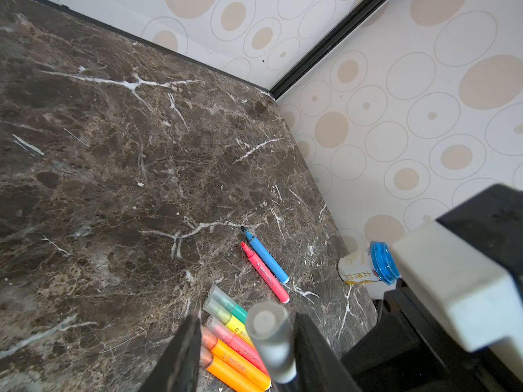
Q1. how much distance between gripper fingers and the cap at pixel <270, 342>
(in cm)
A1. 1.7

